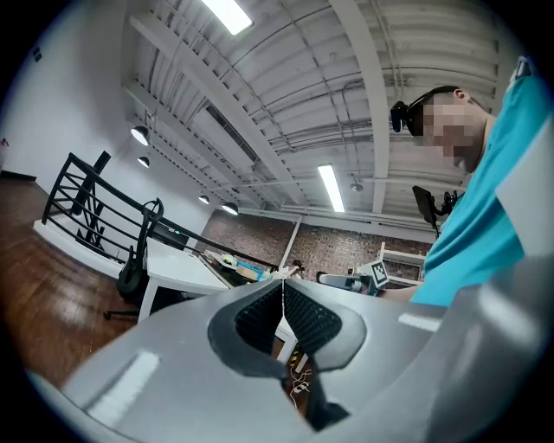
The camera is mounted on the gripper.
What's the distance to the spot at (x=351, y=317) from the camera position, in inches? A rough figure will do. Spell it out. Two inches.
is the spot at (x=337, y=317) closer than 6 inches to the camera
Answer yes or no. Yes.
